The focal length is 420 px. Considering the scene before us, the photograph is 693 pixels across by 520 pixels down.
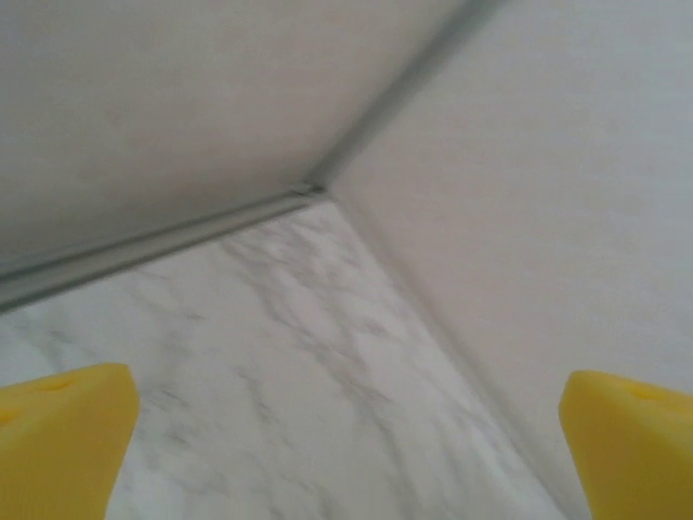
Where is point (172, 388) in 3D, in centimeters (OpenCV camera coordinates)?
(-15.8, 11.9, 38.5)

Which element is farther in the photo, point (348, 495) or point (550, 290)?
point (550, 290)

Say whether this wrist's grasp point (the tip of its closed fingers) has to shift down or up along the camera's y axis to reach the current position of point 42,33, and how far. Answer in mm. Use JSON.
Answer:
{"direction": "up", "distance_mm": 152}

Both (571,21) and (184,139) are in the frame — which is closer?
(184,139)

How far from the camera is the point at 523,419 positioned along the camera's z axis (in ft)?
2.219

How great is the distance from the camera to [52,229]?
37.8cm

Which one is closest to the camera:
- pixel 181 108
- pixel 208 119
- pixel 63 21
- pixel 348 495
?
pixel 63 21

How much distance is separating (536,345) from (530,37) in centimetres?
42.1

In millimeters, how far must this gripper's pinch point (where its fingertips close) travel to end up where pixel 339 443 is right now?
410

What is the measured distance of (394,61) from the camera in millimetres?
551

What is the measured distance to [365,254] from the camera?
0.685 meters

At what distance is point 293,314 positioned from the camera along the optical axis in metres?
0.523

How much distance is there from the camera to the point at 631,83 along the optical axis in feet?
1.558

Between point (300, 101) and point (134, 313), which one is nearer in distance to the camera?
point (134, 313)

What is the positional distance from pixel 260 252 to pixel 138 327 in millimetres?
185

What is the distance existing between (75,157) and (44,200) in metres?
0.054

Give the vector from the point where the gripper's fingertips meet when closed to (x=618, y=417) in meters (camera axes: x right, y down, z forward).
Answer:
(0.049, -0.001, -0.019)

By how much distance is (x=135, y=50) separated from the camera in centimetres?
27.4

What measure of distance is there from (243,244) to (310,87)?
0.204 metres

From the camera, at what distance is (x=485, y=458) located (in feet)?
1.988

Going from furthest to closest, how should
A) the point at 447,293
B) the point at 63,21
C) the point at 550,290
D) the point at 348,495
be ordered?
the point at 447,293
the point at 550,290
the point at 348,495
the point at 63,21

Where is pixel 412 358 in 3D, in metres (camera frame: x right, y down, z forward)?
(0.099, 0.146, 0.622)

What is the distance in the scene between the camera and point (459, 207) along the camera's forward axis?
629mm

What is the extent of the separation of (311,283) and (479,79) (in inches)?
13.93

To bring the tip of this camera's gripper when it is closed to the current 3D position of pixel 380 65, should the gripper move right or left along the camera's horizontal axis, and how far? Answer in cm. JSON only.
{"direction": "right", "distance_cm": 4.5}

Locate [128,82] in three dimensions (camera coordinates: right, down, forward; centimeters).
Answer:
(-15.3, -12.4, 29.5)

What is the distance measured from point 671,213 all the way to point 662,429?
1.785ft
